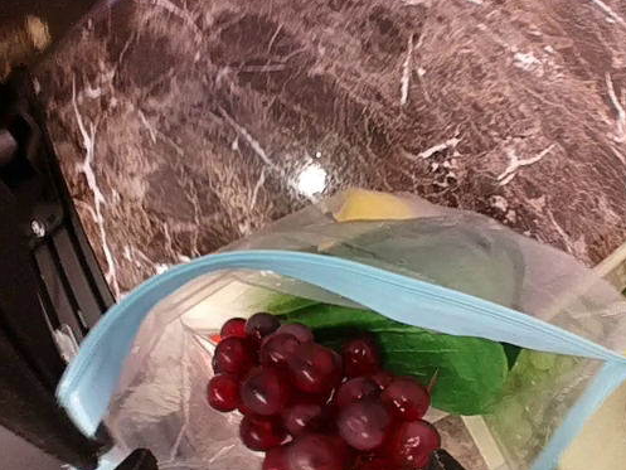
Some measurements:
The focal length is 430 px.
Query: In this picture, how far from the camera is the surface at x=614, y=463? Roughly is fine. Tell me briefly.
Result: The camera is 27 cm from the surface at x=614, y=463.
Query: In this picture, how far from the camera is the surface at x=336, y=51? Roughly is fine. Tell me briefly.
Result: The camera is 40 cm from the surface at x=336, y=51.
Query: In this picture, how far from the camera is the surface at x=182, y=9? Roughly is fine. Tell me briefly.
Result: The camera is 45 cm from the surface at x=182, y=9.
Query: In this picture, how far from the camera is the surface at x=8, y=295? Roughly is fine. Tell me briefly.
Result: The camera is 9 cm from the surface at x=8, y=295.
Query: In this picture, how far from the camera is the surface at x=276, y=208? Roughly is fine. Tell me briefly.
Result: The camera is 37 cm from the surface at x=276, y=208.
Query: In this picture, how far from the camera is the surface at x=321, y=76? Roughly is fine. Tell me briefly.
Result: The camera is 39 cm from the surface at x=321, y=76.
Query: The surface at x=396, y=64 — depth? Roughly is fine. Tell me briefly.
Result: 39 cm, roughly.
